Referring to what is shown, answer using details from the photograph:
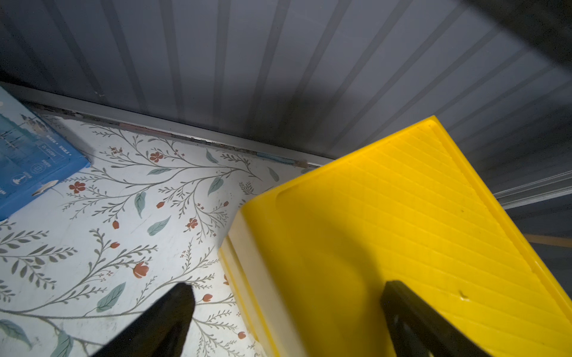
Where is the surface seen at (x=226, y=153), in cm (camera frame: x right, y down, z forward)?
(-9.9, -3.8, 33.9)

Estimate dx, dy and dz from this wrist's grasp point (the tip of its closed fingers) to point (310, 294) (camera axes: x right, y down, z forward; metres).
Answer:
(0.010, -0.005, -0.012)

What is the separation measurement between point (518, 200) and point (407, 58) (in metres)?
0.632

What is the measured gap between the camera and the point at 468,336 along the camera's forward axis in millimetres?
107

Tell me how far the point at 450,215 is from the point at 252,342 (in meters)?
0.257

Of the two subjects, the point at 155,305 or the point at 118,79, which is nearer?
the point at 155,305

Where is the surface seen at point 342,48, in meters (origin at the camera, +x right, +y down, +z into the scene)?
(0.068, -0.145, 0.240)

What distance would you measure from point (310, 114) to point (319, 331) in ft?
0.979

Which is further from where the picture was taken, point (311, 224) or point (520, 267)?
point (520, 267)

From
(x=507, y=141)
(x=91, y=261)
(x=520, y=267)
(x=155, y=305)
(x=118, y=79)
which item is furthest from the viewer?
(x=507, y=141)

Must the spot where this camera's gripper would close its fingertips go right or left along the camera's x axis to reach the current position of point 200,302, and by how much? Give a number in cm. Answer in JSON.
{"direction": "left", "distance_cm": 10.7}

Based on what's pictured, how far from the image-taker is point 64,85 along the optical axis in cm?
29.3

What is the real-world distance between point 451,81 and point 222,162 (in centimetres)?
35.1

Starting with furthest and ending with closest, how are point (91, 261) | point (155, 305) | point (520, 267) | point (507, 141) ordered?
1. point (507, 141)
2. point (91, 261)
3. point (520, 267)
4. point (155, 305)

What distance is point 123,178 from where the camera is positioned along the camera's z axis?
272 mm

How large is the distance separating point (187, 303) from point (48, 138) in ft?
1.006

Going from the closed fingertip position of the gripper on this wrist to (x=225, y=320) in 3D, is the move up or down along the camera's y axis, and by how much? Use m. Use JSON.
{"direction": "down", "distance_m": 0.118}

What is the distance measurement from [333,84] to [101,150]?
0.333 metres

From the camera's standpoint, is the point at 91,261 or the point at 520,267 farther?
the point at 91,261

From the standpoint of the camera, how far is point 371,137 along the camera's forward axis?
38.3 centimetres

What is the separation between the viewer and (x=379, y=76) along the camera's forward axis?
27.1 cm

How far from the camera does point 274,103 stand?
1.030 ft

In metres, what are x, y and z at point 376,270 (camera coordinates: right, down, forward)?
(0.046, 0.043, 0.100)

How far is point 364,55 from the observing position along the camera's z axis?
0.806 ft

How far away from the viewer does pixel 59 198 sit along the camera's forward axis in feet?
0.793

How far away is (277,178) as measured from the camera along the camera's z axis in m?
0.354

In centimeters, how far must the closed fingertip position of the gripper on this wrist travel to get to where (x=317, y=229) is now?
3.2
